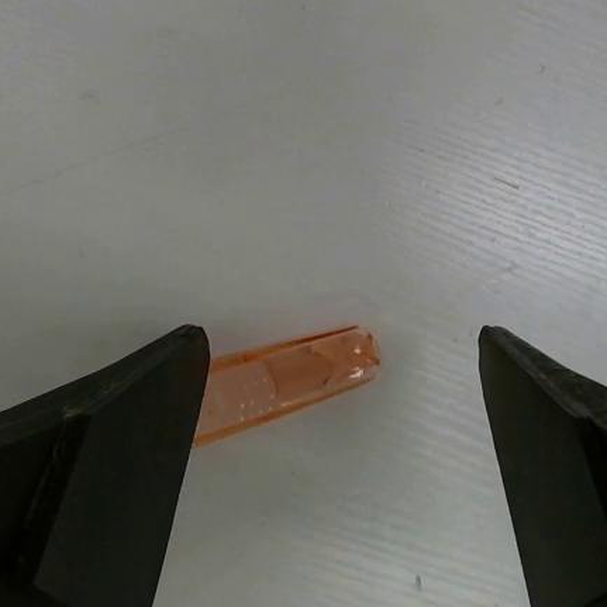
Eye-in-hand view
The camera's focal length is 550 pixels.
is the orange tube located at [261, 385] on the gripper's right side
no
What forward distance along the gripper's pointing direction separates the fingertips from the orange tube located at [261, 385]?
It's 0.7 cm.
